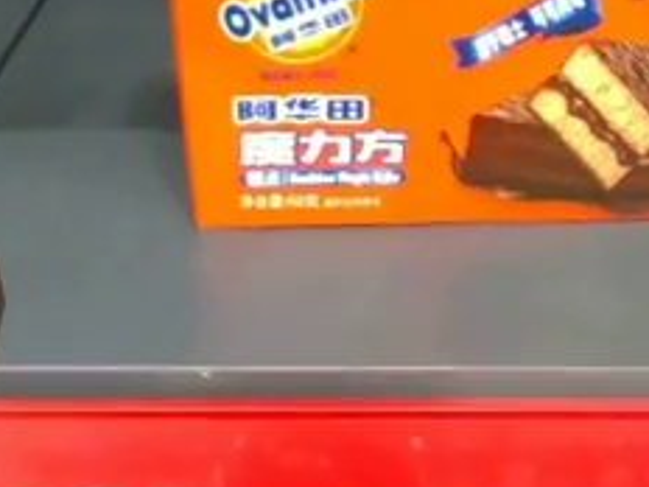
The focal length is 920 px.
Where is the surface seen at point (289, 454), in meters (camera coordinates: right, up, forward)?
(-0.009, -0.056, 0.236)

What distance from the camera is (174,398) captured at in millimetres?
240

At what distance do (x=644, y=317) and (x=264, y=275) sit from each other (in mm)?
111

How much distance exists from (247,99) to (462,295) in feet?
0.279

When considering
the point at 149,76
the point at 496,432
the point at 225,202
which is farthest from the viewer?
the point at 149,76

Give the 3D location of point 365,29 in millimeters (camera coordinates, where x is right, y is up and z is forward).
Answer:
(11, 59, 261)

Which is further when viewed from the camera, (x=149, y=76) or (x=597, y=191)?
(x=149, y=76)

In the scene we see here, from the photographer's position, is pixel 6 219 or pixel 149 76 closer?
pixel 6 219

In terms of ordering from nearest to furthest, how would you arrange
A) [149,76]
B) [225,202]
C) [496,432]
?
[496,432] → [225,202] → [149,76]

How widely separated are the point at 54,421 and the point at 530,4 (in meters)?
0.172

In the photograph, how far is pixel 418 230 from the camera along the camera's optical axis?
0.298m

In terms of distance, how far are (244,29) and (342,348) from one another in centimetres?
9.2

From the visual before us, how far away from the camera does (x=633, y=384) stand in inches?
9.38

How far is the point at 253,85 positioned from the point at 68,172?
3.65 inches

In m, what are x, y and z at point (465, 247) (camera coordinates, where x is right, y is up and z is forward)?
(0.044, -0.002, 0.290)

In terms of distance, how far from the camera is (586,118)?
28.5 centimetres

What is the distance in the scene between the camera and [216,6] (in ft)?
0.829

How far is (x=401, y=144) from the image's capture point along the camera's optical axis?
0.932ft

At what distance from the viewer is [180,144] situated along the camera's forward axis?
0.341m

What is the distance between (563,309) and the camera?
26.5 centimetres

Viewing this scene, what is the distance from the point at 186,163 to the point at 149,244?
0.051 meters

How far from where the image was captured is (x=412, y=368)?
24.1 centimetres

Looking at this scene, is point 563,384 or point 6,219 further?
point 6,219
